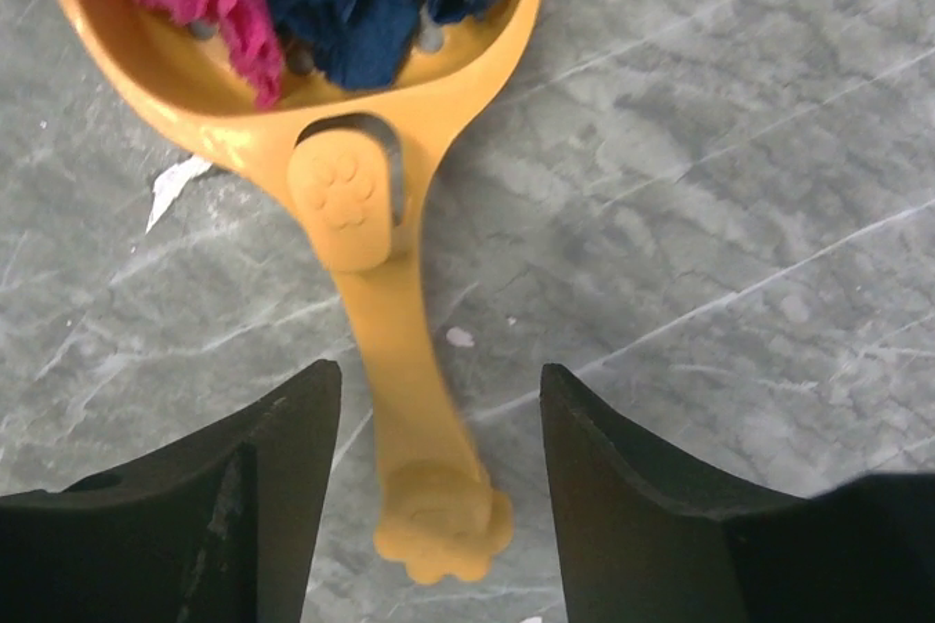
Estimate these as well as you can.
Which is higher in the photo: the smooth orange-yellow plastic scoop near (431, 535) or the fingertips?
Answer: the fingertips
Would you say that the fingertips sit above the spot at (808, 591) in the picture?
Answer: yes
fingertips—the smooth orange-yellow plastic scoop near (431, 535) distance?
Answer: approximately 5.1 cm
